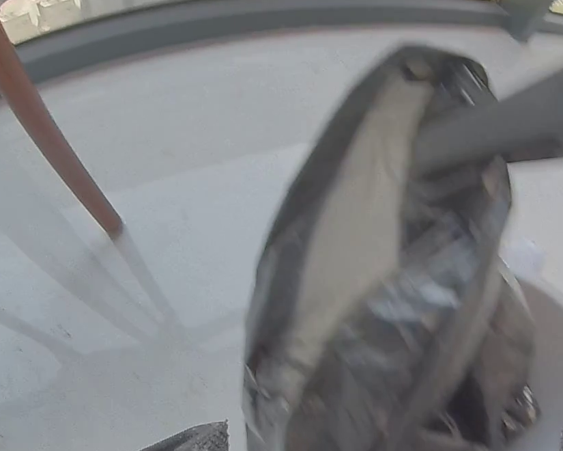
quick q: pixel <234, 382> under 700 millimeters from the cam?
Yes
Compare the depth of pixel <110, 189> and pixel <210, 387>. Which is farther?
Pixel <110, 189>
Tell me whether pixel <277, 177> is closer to the camera than pixel <228, 385>.
No
